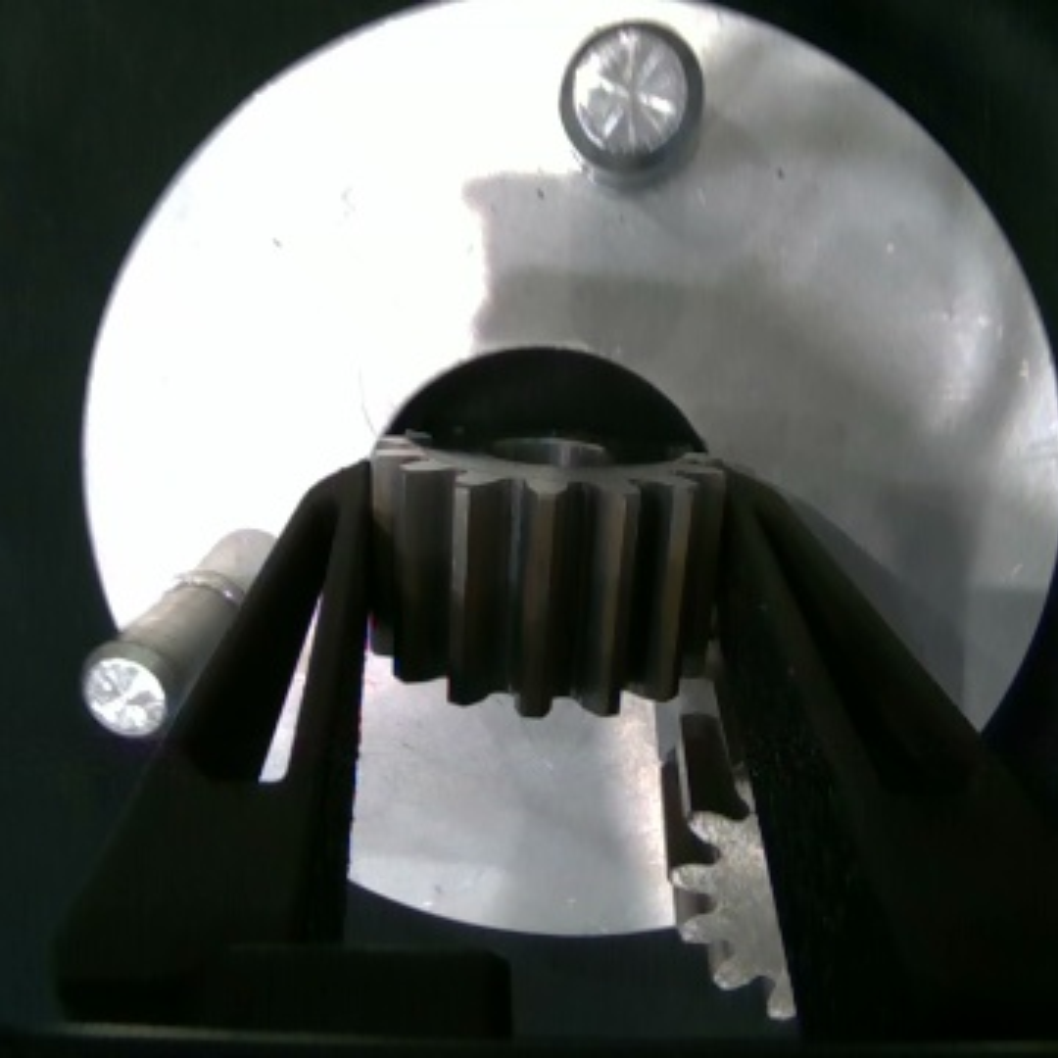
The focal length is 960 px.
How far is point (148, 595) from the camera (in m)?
0.141
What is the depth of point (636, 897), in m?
0.144
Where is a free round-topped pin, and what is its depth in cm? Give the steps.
Location: (630, 92)
Opposite edges: (568, 69), (694, 132)
Apparent span = √((694 − 568)² + (132 − 69)²) = 141 px
True span ≈ 1.4 cm
Distance from the camera = focal length × true span / apparent span = 960 × 1.4 / 141 = 9.5 cm
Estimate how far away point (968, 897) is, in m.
0.067
